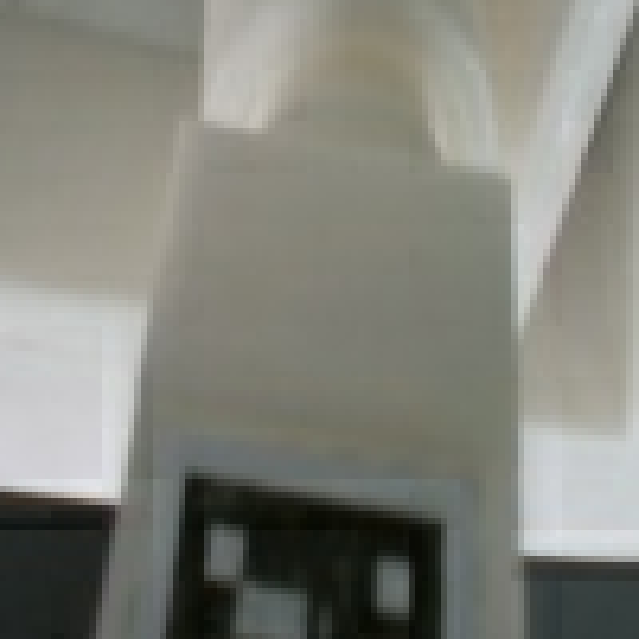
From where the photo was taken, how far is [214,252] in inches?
3.08

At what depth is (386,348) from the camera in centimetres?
7.7

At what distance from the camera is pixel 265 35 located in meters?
0.102

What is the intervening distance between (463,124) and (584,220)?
0.160ft

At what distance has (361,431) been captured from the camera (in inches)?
2.94

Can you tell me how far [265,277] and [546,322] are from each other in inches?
2.90

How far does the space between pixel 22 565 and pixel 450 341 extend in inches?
5.89

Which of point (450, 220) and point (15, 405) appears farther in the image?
point (15, 405)

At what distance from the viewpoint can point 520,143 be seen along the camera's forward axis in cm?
11.7

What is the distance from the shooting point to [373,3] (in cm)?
10.0

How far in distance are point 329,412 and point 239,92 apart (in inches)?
1.34

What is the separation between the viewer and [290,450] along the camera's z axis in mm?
74

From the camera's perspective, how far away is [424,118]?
102 millimetres

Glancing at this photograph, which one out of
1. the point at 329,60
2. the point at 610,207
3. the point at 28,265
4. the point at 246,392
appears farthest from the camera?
the point at 610,207

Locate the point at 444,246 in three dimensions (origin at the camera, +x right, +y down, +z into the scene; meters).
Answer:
(0.010, -0.003, 0.080)

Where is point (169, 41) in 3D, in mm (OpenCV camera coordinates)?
(-20, -21, 136)
